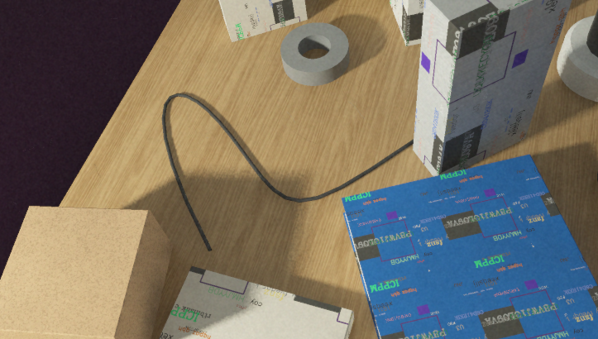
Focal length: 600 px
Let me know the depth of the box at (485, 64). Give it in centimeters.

39.9

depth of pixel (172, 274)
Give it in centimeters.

48.3

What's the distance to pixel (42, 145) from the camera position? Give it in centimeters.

96.6

